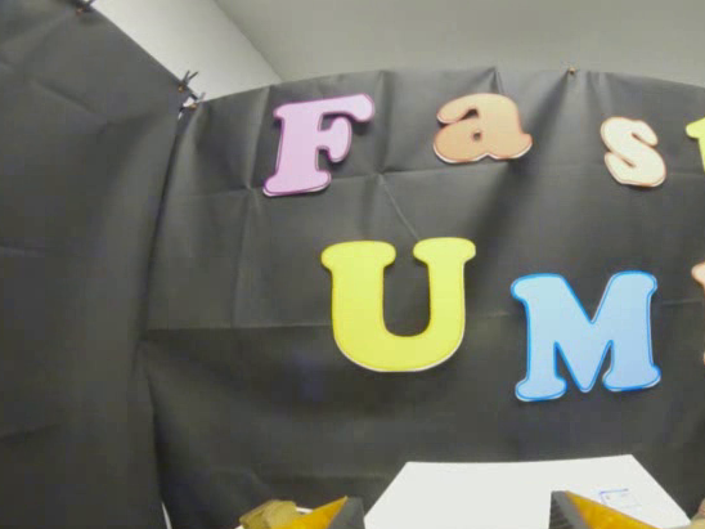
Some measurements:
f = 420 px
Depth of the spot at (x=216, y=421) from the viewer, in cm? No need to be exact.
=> 92 cm.
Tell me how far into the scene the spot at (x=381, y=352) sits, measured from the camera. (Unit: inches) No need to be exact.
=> 36 in.
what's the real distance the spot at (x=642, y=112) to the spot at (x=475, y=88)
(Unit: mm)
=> 546 mm.
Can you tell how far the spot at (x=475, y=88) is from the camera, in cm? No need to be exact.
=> 115 cm.
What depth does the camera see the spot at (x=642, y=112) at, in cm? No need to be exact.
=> 99 cm.
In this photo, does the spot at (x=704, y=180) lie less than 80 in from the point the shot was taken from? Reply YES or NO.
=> YES.
